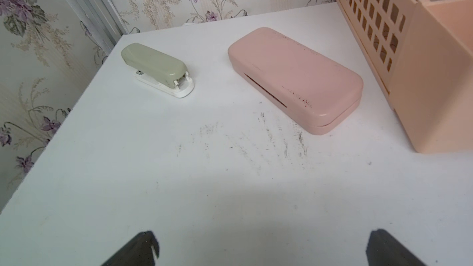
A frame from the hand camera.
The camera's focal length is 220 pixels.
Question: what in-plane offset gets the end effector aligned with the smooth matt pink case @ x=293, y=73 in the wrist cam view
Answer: 3.2 cm to the right / 1.8 cm up.

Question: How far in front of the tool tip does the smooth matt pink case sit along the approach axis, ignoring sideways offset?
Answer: Around 16.3 cm.

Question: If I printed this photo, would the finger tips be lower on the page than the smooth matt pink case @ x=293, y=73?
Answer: Yes.

